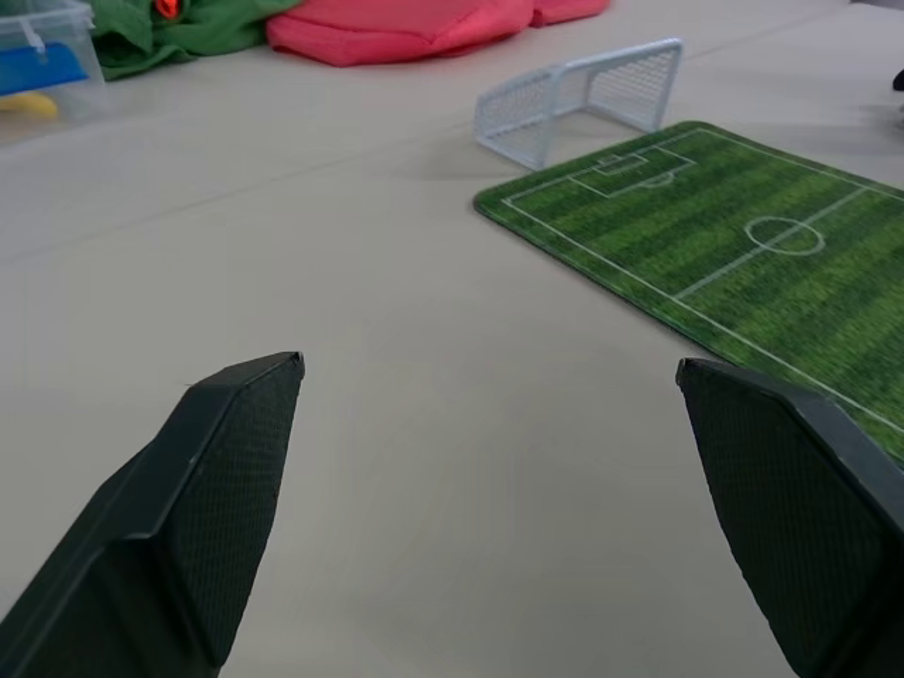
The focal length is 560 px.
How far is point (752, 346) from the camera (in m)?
0.195
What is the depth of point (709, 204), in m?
0.280
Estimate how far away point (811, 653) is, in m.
0.066
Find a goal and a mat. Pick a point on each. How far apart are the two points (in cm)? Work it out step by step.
Goal: at (581, 99), depth ≈ 39.3 cm
Mat: at (735, 256), depth ≈ 24.2 cm
Difference across the image ≈ 13.7 cm
Depth difference = 39.3 − 24.2 = 15.1 cm
Distance = √(difference across the image² + depth difference²) = √(13.7² + 15.1²) = 20.4 cm
